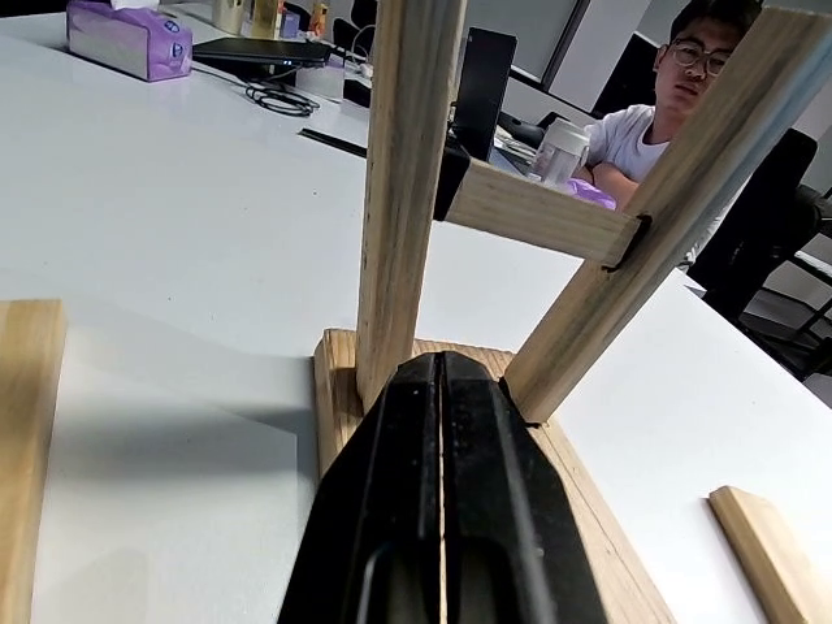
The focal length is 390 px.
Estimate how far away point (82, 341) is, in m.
0.187
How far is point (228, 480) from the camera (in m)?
0.162
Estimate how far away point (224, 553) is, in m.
0.143
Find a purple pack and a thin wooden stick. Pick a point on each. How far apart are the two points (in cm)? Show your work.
Purple pack: at (137, 42), depth ≈ 47.2 cm
Thin wooden stick: at (778, 68), depth ≈ 15.4 cm
Difference across the image ≈ 55.3 cm
Depth difference = 47.2 − 15.4 = 31.8 cm
Total distance = √(difference across the image² + depth difference²) = √(55.3² + 31.8²) = 63.8 cm
